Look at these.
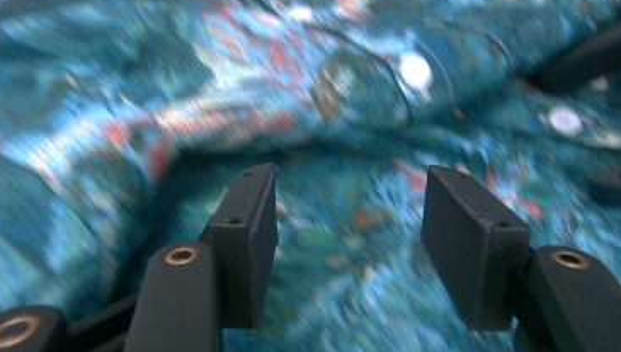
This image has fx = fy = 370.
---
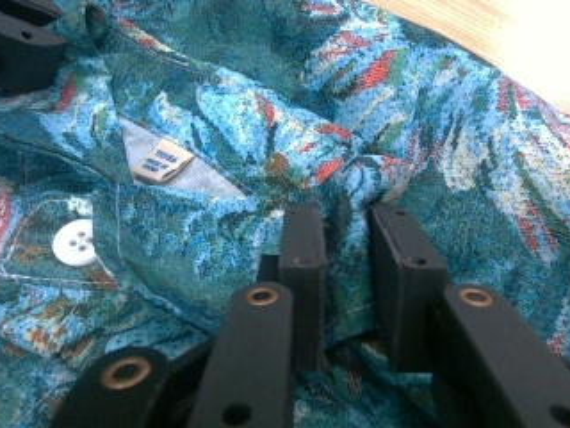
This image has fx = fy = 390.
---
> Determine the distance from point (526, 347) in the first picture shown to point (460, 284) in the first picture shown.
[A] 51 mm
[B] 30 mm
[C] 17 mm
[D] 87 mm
C
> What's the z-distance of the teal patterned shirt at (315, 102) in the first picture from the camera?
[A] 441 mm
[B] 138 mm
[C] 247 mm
B
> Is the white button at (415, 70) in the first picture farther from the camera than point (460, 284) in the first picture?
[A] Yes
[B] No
A
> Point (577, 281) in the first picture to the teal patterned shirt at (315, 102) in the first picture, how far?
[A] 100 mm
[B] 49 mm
A
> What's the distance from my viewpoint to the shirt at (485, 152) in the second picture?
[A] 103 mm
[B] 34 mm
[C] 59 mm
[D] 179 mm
A
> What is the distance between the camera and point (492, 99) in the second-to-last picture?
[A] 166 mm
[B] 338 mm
A
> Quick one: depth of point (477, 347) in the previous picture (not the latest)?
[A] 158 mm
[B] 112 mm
B
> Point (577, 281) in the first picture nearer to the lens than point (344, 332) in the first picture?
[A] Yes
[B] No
A
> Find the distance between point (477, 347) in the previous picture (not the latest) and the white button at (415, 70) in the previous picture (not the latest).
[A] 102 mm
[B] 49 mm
A
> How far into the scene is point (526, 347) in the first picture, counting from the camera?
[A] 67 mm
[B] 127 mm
A
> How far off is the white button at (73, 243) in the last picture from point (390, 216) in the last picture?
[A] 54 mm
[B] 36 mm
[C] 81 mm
C
